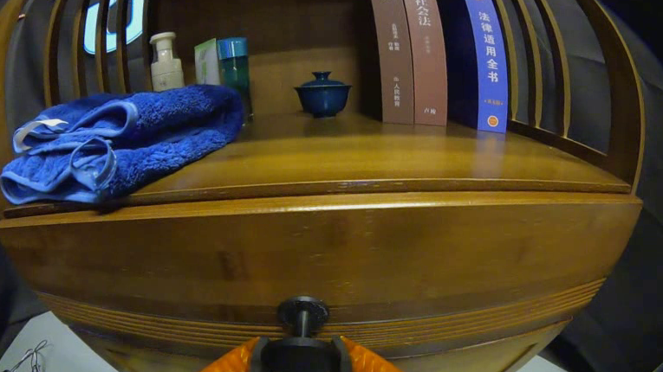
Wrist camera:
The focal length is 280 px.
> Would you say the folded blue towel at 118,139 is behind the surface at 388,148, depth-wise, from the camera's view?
No
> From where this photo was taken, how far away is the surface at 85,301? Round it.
About 0.13 meters
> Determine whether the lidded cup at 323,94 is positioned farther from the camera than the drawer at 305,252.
Yes
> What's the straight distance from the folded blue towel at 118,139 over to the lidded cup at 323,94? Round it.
About 0.25 meters
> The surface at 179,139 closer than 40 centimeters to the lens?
Yes
